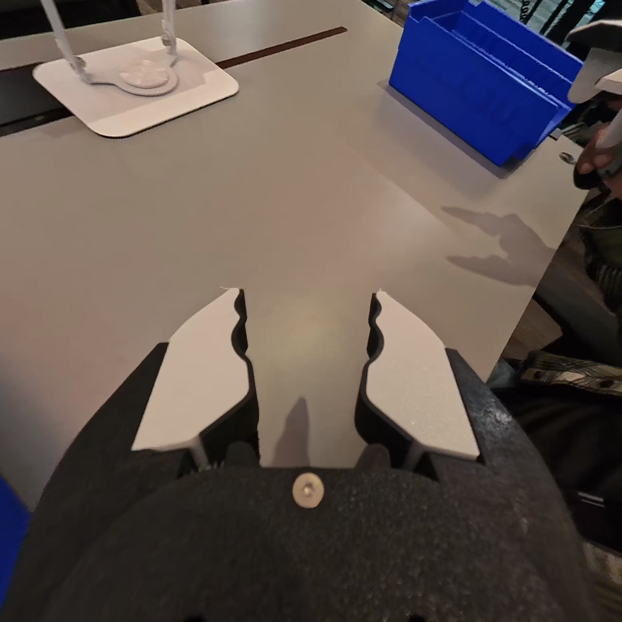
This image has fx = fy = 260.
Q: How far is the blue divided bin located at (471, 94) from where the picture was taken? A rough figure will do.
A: 42 cm
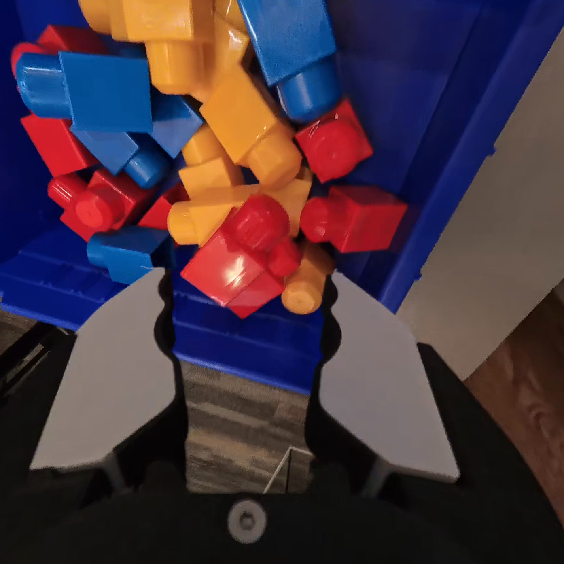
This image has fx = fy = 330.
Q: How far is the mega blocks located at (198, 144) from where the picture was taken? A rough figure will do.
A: 20 cm
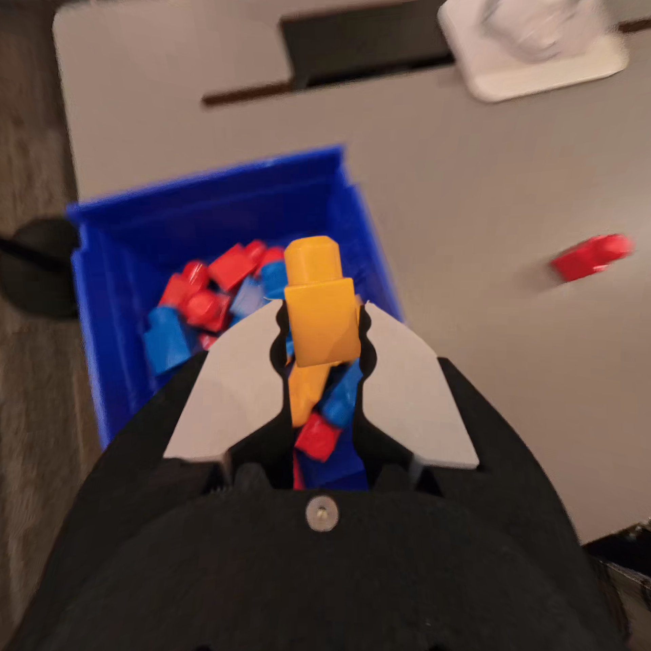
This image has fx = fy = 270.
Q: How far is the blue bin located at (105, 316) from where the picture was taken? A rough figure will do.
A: 20 cm
